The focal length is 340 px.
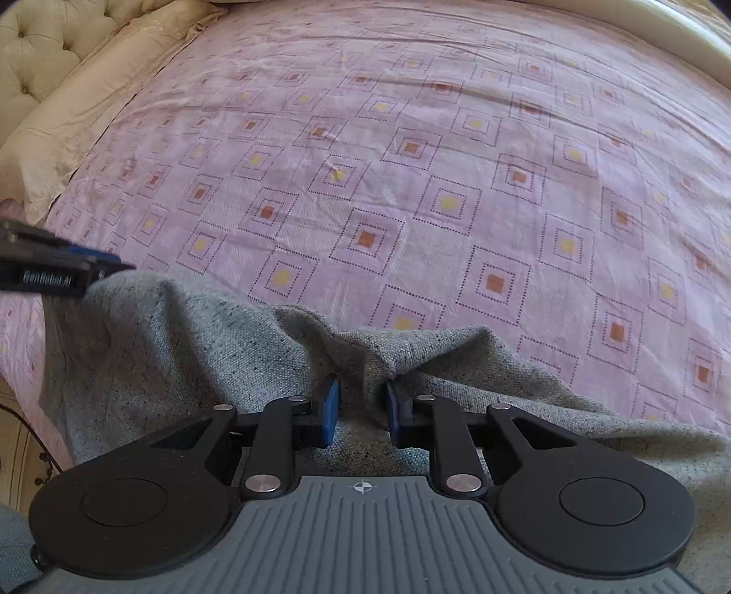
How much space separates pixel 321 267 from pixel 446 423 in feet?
0.477

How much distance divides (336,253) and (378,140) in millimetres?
105

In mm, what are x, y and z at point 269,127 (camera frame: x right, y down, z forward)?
(-86, -166, 277)

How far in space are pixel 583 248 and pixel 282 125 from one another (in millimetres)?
265

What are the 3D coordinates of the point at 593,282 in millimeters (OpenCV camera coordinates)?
(138, -15, 171)

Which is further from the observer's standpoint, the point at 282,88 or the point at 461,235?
the point at 282,88

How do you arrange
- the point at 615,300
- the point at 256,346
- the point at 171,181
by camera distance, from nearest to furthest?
the point at 256,346
the point at 615,300
the point at 171,181

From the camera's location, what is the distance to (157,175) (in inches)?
11.39

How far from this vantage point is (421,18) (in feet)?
1.087

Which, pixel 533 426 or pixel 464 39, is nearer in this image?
pixel 533 426

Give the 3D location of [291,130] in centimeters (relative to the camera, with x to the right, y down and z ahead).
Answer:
(-6.2, -15.5, 26.7)

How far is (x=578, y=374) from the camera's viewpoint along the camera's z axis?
15.6cm

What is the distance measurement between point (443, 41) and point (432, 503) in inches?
16.65

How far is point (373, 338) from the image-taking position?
134mm

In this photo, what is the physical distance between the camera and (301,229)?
0.223 m

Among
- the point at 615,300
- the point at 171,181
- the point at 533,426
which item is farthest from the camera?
the point at 171,181

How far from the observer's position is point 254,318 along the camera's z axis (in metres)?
0.143

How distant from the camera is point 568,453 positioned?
6.0 centimetres

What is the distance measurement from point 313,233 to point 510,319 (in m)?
0.133

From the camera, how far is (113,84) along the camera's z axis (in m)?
0.416

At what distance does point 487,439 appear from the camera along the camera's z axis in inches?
3.32

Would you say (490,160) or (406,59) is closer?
(490,160)

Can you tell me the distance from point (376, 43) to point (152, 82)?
43.5 centimetres
